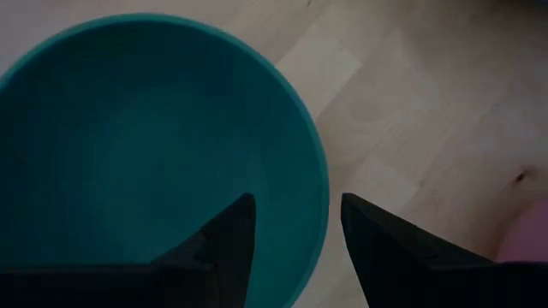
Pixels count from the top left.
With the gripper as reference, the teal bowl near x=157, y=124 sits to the left.
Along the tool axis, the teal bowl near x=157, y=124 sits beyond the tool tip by 6.6 cm.
